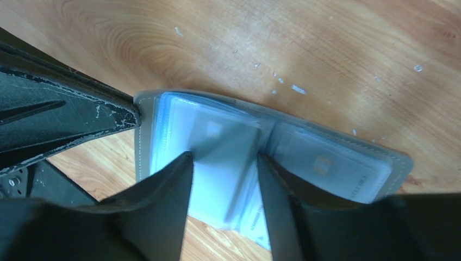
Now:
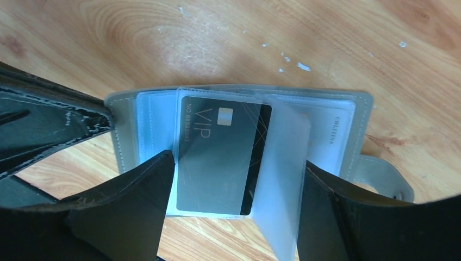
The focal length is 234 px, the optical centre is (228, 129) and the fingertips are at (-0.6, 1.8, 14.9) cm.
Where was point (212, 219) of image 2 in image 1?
[211, 231]
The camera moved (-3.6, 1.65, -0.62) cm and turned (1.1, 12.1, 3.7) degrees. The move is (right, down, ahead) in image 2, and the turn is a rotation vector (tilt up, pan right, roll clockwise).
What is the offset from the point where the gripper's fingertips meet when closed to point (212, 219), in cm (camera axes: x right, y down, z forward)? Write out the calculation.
Match in image 1: (211, 231)
Lens distortion: small
With the camera's turn undone = (211, 231) rotated by (-1.1, -12.1, -3.7) degrees = (167, 243)
Parallax in x = 167 - 212 = -45 px
Pixels from centre = 167 - 228 = -61 px
Depth = (focal length × move right - pixels from centre × move ahead) / parallax = (234 × (-3.6) - (-61) × (-0.62)) / (-45) = (-842.4 - 37.82) / (-45) = -880.22 / (-45) = 19.6 cm
Right of the camera = (x - centre x) × depth / focal length = (212 - 228) × 19.6 / 234 = -1.3 cm
Down from the camera = (y - centre y) × depth / focal length = (219 - 129) × 19.6 / 234 = 7.5 cm
Offset = (right, down, depth) - fingertips = (-1.3, 7.5, 19.6) - (-0.6, 1.8, 14.9) = (-0.7, 5.7, 4.7) cm
Between the fingers? no
